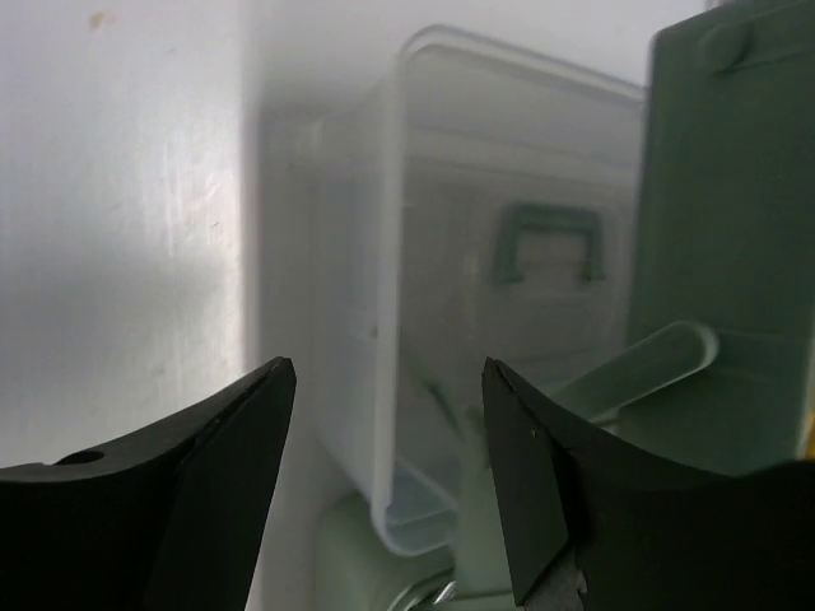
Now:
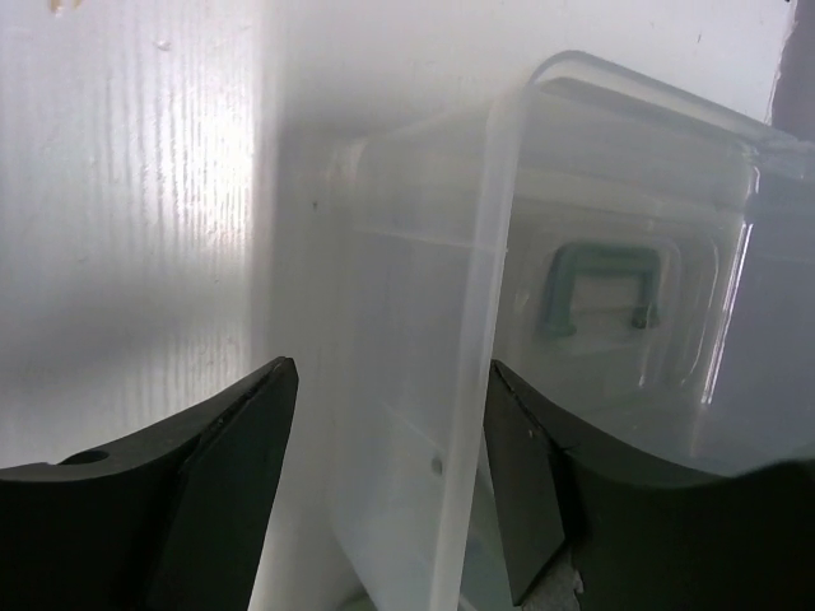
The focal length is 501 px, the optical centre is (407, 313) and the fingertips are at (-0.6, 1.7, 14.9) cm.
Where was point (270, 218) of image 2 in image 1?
[253, 185]
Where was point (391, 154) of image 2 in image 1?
[346, 127]
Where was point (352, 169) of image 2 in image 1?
[315, 141]
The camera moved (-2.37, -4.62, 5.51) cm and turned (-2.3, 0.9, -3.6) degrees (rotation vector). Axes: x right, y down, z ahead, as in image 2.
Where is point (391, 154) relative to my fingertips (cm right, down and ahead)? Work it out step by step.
In image 1: (346, 127)
Lens distortion: small
Without the rotation = (346, 127) rotated by (2.3, -0.9, 3.6) degrees = (350, 100)
Shift in y = 100 - 154 = -54 px
Pixels from centre = 100 - 313 = -213 px
Depth = (focal length * move down - pixels from centre * move ahead) / shift = (501 * (-4.62) - (-213) * 5.51) / (-54) = (-2314.62 - (-1173.63)) / (-54) = -1140.99 / (-54) = 21.1 cm
Right of the camera = (x - centre x) * depth / focal length = (391 - 407) * 21.1 / 501 = -0.7 cm
Down from the camera = (y - centre y) * depth / focal length = (154 - 313) * 21.1 / 501 = -6.7 cm
From the fingertips = (right, down, depth) - fingertips = (-0.7, -6.7, 21.1) - (-0.6, 1.7, 14.9) = (-0.1, -8.4, 6.2) cm
If I closed now, would that point be between the fingertips? no
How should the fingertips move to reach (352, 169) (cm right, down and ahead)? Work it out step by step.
In image 1: (315, 141)
Lens distortion: small
Without the rotation = (315, 141) rotated by (2.3, -0.9, 3.6) degrees = (317, 112)
Shift in y = 112 - 169 = -57 px
Pixels from centre = 112 - 313 = -201 px
Depth = (focal length * move down - pixels from centre * move ahead) / shift = (501 * (-4.62) - (-201) * 5.51) / (-57) = (-2314.62 - (-1107.51)) / (-57) = -1207.11 / (-57) = 21.2 cm
Right of the camera = (x - centre x) * depth / focal length = (352 - 407) * 21.2 / 501 = -2.3 cm
Down from the camera = (y - centre y) * depth / focal length = (169 - 313) * 21.2 / 501 = -6.1 cm
From the fingertips = (right, down, depth) - fingertips = (-2.3, -6.1, 21.2) - (-0.6, 1.7, 14.9) = (-1.7, -7.8, 6.3) cm
If I closed now, would that point be between the fingertips? no
